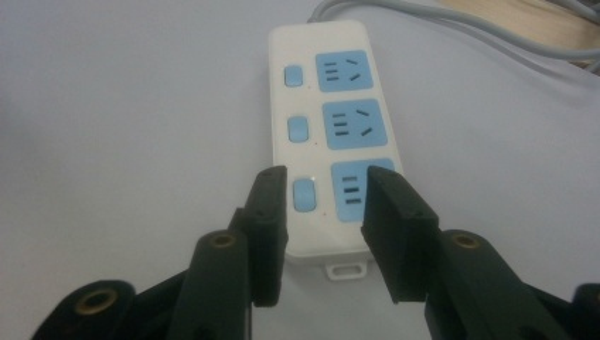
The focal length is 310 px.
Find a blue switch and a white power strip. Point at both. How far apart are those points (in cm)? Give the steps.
Blue switch: pixel (304, 201), depth ≈ 16.1 cm
White power strip: pixel (334, 138), depth ≈ 17.7 cm
Offset across the image ≈ 3.9 cm
Depth offset = 17.7 - 16.1 = 1.6 cm
Straight-line distance = √(offset across the image² + depth offset²) = √(3.9² + 1.6²) = 4.2 cm
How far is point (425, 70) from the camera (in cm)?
23.8
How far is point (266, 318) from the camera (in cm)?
16.3
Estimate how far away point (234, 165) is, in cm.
20.7
